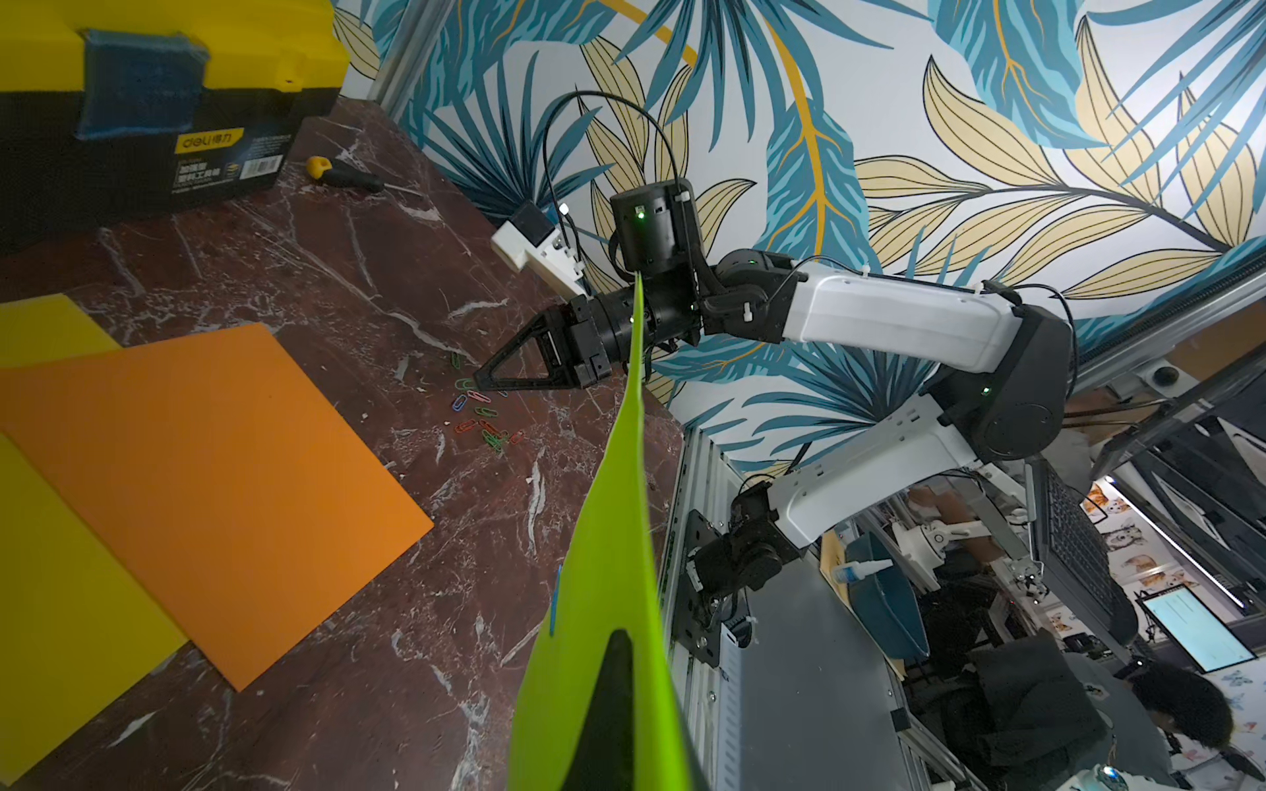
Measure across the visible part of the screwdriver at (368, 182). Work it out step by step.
Real span ~ 15.8 cm
Opposite edges: (306, 166), (425, 197)
Span in the image = sqrt((425 - 306)**2 + (197 - 166)**2) = 123 px
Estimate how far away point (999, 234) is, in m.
0.62
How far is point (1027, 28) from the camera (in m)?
0.52
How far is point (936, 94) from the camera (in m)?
0.57
